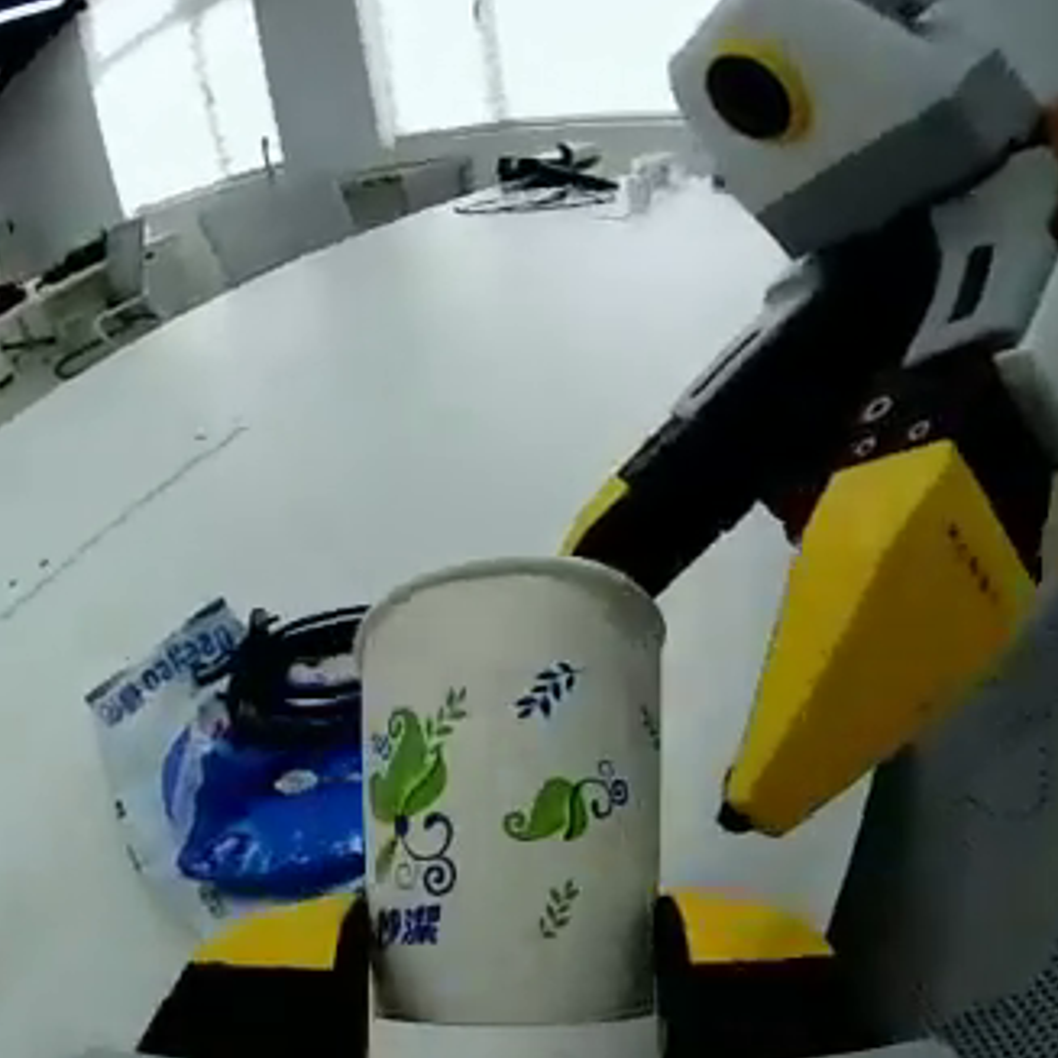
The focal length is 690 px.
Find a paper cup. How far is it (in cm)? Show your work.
Location: (509, 671)
Edges: (363, 791), (658, 791)
Span in the image = 658 - 363 = 295 px
Actual span ≈ 5.2 cm
Distance = focal length * actual span / span in the image = 690 * 5.2 / 295 = 12.2 cm
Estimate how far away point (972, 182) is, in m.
0.09
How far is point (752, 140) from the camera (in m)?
0.12
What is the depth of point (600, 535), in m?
0.17
